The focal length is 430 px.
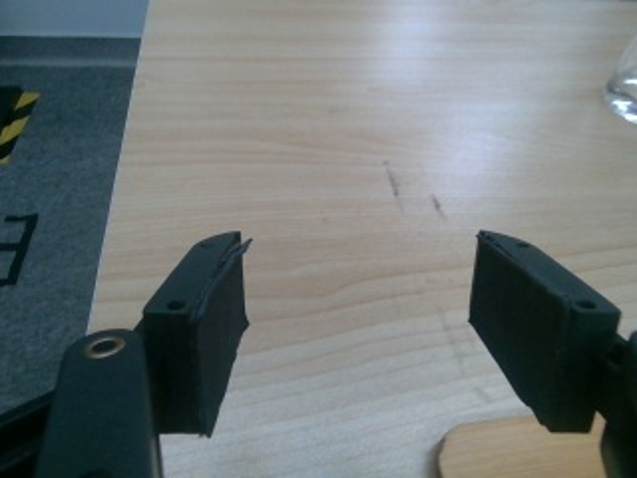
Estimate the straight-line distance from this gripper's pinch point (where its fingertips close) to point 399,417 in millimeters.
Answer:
77

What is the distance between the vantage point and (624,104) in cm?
31.4

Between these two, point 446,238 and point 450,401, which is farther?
point 446,238

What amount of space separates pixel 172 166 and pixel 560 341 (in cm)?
21.1

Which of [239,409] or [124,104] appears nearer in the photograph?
[239,409]

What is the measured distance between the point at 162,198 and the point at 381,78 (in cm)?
18.8

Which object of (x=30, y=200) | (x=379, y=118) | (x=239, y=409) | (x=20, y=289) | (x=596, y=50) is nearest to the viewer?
(x=239, y=409)

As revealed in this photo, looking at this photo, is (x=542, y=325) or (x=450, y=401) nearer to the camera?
(x=542, y=325)

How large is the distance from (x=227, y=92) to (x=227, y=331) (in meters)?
0.24

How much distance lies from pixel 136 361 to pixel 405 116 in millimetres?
261

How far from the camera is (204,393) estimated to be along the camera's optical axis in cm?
7.3

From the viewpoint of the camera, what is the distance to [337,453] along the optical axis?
0.488 ft

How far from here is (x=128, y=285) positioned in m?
0.18

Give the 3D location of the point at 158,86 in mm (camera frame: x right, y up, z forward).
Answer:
(-106, 101, 285)

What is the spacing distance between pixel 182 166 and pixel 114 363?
18.8cm

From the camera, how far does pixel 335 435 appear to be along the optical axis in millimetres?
152

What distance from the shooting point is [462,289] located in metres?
0.20

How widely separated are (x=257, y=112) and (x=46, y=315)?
779mm

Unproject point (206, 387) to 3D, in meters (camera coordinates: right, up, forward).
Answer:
(-0.019, -0.026, 0.074)

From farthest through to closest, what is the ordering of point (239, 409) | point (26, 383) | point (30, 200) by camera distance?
point (30, 200) > point (26, 383) > point (239, 409)

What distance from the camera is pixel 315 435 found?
15.2cm

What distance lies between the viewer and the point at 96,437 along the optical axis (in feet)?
0.17

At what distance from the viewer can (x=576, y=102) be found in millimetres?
323

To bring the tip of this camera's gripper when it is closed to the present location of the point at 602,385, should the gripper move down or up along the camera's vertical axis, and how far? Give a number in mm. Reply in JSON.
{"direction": "down", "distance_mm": 17}

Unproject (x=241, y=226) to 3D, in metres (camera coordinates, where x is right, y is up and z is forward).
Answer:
(-0.038, 0.006, 0.213)

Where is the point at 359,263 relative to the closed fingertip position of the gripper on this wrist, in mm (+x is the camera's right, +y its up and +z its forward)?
(10, -4, 90)

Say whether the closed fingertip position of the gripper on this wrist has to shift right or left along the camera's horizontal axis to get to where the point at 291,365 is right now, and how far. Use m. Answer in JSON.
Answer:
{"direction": "left", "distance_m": 0.019}
